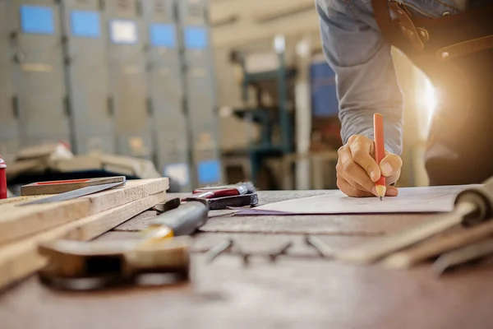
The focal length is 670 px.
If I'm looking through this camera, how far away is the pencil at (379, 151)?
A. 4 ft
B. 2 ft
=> A
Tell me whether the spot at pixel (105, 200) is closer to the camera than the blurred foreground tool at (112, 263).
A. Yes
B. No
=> B
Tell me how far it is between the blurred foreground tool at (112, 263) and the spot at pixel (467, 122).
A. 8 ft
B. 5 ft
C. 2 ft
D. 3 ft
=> D
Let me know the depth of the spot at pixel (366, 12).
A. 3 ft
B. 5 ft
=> B
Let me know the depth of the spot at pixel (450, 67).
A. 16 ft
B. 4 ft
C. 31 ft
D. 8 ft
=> B
